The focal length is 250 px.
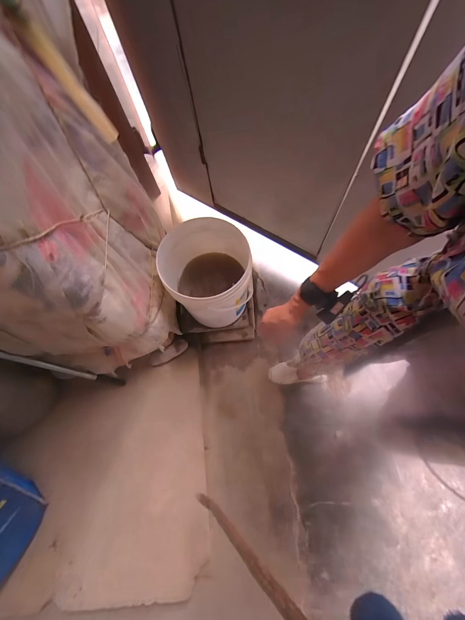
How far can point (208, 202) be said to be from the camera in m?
1.20

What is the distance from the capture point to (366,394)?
101.7 cm

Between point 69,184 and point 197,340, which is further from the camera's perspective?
point 197,340

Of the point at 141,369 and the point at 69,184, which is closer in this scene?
the point at 69,184

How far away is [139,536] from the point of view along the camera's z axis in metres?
0.90

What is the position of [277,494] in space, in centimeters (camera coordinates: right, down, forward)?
(17.4, 71.6, 97.0)

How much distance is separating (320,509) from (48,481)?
105.0 cm

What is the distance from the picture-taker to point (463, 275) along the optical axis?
0.756 ft

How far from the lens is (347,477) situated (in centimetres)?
96.0

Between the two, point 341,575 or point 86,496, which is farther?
point 86,496

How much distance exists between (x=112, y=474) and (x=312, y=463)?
2.593 ft

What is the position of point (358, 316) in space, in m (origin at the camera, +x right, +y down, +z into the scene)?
(0.263, 0.014, 0.524)

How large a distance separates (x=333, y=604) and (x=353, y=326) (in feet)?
3.29

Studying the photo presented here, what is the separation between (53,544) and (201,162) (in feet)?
4.99

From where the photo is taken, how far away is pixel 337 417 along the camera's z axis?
3.311ft

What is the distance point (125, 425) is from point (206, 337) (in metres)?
0.49

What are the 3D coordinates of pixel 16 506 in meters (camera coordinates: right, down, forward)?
(-0.772, 0.702, 0.895)

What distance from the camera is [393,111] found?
1.609 feet

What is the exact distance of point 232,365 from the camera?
113.3 centimetres

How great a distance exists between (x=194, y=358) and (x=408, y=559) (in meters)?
1.06

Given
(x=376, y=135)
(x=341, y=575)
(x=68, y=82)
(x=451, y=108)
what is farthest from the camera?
(x=341, y=575)

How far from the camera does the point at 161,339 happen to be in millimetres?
923

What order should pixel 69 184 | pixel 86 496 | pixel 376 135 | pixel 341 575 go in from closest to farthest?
pixel 69 184
pixel 376 135
pixel 341 575
pixel 86 496
